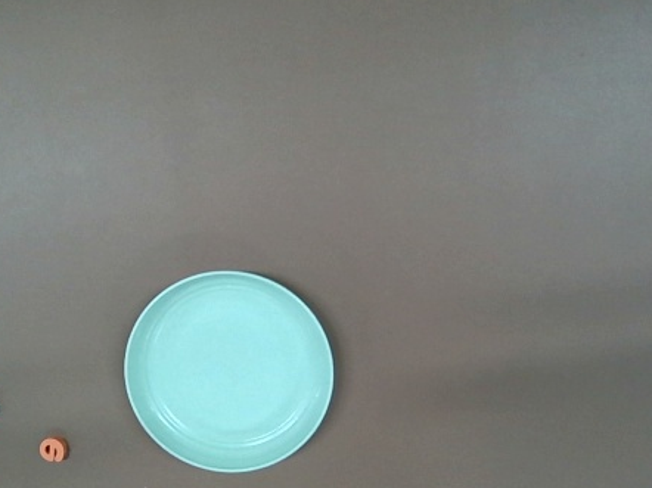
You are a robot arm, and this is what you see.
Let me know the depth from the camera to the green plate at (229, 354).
Roughly 55.8 centimetres from the viewpoint.

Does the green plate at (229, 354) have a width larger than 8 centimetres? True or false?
true

